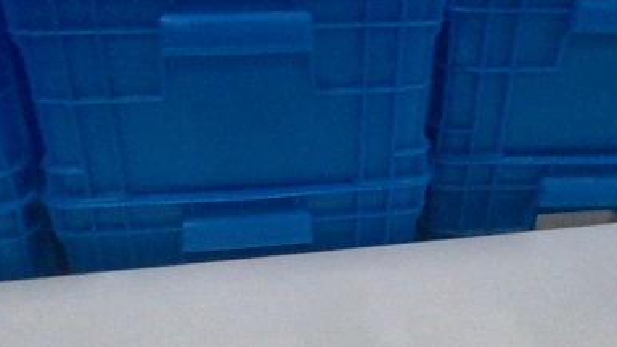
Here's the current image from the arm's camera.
Depth estimate for the deep blue crate at (167, 228), please. 521 mm.
Length of the deep blue crate at (167, 228) (longest side)? 296 mm.
